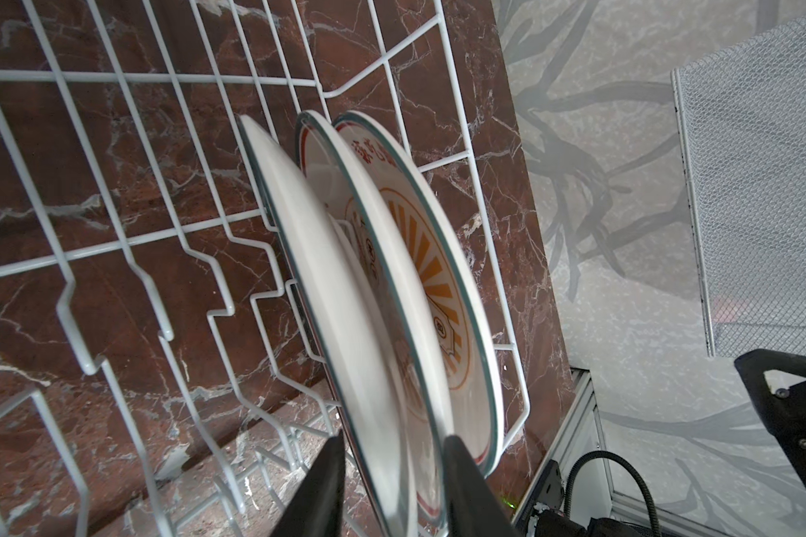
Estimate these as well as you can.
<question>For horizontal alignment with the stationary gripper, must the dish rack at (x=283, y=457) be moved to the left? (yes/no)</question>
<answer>No</answer>
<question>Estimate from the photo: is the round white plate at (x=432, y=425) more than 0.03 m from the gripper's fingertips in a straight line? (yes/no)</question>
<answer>No</answer>
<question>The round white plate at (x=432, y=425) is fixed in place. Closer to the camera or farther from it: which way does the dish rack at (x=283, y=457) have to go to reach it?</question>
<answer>closer</answer>
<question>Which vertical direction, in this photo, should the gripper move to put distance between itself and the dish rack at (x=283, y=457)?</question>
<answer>up</answer>
